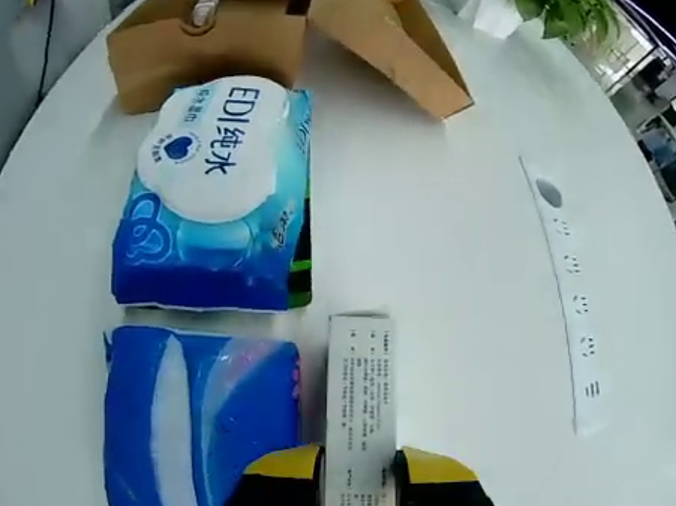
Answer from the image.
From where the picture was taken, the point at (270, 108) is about 164 mm away.
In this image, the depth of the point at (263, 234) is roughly 143 mm.
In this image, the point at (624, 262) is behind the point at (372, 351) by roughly 175 mm.
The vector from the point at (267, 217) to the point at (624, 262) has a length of 434 mm.
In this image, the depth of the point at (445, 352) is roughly 193 mm.
